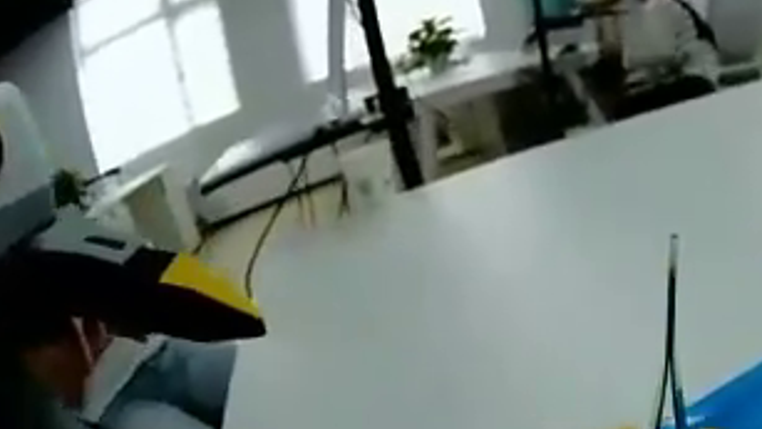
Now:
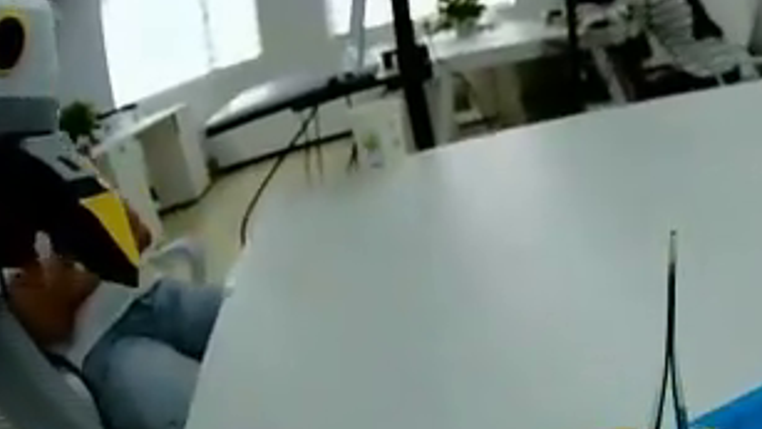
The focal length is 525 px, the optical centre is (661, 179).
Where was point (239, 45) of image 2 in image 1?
[217, 101]
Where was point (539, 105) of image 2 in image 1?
[519, 133]
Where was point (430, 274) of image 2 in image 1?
[434, 304]
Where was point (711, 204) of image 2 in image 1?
[694, 212]
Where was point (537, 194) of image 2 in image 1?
[527, 220]
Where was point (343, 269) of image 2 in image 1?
[349, 309]
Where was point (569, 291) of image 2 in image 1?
[568, 306]
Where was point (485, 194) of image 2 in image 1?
[477, 225]
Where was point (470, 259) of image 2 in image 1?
[470, 287]
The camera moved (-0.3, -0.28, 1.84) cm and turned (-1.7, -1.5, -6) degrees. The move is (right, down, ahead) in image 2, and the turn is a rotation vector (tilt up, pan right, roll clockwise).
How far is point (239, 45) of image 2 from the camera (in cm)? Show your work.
In image 1: (217, 101)
Lens distortion: too large to triangulate
Estimated depth ≈ 304.6 cm
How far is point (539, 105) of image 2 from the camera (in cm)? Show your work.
In image 1: (519, 133)
Lens distortion: small
Without the rotation = (519, 133) rotated by (1.7, 1.5, 6) degrees = (540, 104)
Parallax in x = 540 − 539 = 1 px, too small to triangulate
Estimated depth ≈ 271.2 cm
